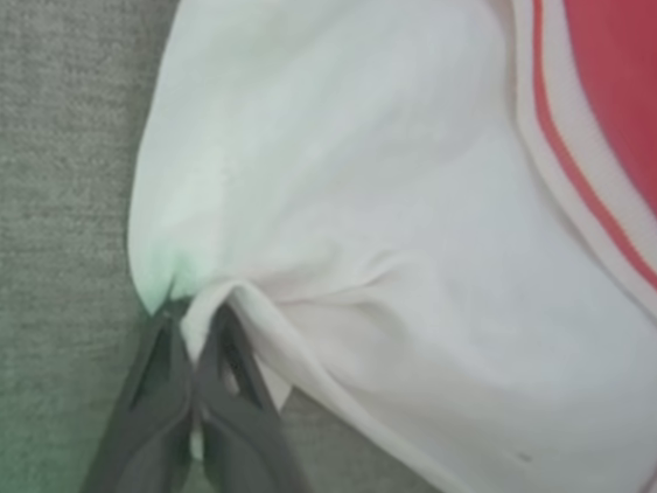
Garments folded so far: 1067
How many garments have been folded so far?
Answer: 1067 garments
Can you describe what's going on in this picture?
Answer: A dark gripper is pinching the edge of a white piece of cloth, bunching it into folds. The cloth lies on a grey textured surface, and a red area with a white and red striped border shows at the upper right.
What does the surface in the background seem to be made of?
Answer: It looks like a woven grey fabric.
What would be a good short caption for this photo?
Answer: Gripper pinching white cloth
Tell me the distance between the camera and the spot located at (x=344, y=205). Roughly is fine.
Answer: 0.13 m
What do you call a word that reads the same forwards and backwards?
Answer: A palindrome
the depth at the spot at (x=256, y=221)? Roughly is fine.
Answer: 0.11 m
